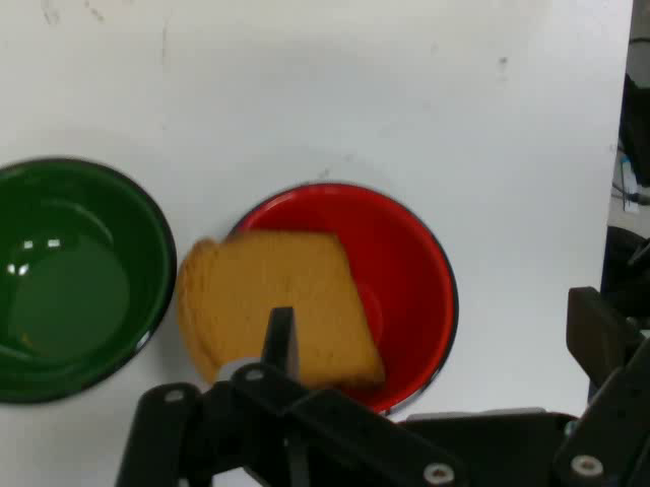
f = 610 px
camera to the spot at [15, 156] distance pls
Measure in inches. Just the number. 18.9
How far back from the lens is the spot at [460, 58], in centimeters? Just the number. 55.1
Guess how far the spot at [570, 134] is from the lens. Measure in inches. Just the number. 21.2
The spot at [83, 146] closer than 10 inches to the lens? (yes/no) no
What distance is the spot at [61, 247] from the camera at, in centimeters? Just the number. 43.7
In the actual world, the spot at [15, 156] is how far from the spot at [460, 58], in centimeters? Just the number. 38.0
